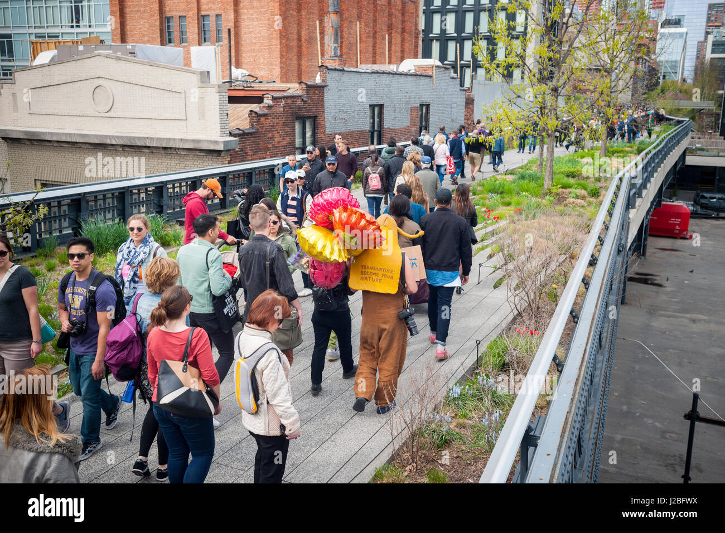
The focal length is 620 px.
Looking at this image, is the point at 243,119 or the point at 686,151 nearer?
the point at 243,119

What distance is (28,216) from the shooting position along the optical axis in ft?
32.6

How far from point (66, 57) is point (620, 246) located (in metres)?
25.1

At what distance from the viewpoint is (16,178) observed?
25.1 m

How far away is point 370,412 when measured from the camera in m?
6.30

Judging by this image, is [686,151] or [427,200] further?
[686,151]

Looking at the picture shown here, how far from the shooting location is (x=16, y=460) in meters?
3.19

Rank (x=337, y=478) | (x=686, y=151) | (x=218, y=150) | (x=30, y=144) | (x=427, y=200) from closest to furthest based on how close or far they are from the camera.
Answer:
(x=337, y=478) < (x=427, y=200) < (x=218, y=150) < (x=30, y=144) < (x=686, y=151)

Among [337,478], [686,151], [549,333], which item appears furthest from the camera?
[686,151]

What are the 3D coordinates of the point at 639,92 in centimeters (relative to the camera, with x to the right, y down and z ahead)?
(1698, -1066, 3781)

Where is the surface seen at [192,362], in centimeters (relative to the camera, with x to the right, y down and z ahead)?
(-120, 67, 434)

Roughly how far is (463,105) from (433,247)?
108 feet

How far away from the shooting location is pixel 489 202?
16156 millimetres

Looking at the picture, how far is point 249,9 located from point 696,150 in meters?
48.7

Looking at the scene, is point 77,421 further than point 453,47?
No

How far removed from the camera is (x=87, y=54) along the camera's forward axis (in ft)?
73.3

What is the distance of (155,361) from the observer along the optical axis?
440 cm

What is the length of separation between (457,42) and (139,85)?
168 ft

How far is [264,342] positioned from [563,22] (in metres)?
18.0

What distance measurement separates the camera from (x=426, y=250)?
7.50 meters

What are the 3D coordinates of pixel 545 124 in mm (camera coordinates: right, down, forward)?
(5400, -4184, 18172)

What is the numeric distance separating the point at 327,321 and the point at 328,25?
124ft

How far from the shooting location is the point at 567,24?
1844cm
